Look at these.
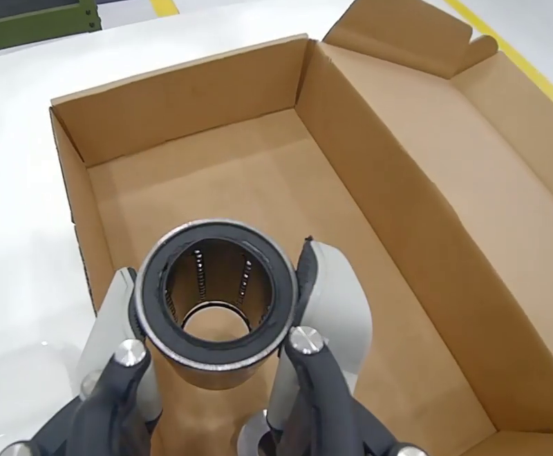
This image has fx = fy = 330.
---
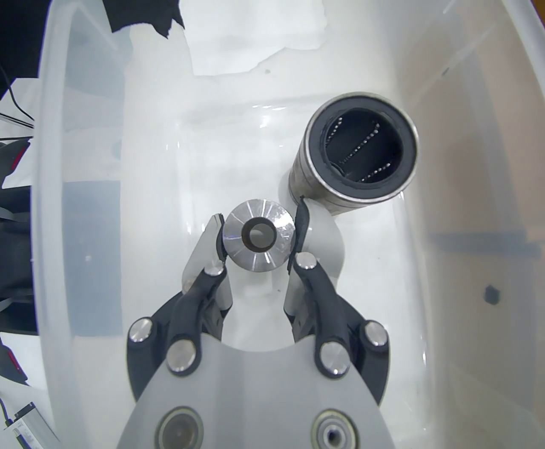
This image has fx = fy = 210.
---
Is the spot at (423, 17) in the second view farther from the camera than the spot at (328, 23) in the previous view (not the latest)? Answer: No
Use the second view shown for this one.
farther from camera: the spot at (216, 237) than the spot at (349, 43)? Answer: No
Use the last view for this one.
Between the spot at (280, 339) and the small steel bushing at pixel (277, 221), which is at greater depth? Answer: The spot at (280, 339)
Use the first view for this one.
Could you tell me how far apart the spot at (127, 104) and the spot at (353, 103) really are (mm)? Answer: Approximately 169 millimeters
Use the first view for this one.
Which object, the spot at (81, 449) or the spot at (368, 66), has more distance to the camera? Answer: The spot at (368, 66)
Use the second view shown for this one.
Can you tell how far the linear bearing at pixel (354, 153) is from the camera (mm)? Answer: Approximately 120 millimeters
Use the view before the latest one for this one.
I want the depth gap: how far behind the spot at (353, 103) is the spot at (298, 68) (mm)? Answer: Approximately 41 millimeters
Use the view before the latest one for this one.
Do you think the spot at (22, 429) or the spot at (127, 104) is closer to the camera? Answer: The spot at (22, 429)
